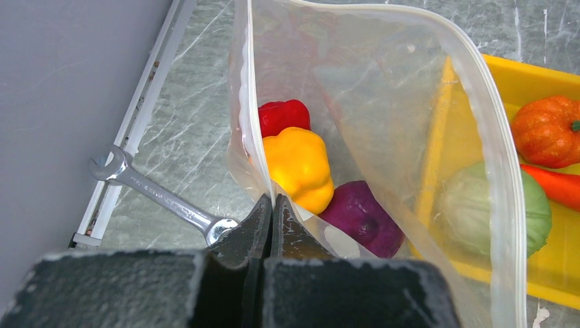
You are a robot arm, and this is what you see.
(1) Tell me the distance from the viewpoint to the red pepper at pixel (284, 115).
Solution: Its depth is about 0.299m.
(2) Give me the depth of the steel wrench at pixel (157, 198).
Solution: Depth: 0.358m.
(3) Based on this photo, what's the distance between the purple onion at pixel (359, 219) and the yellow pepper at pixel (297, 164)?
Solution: About 0.069m apart.
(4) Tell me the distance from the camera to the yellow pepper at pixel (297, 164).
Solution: Around 0.234m.
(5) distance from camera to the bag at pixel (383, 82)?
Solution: Close to 0.397m.
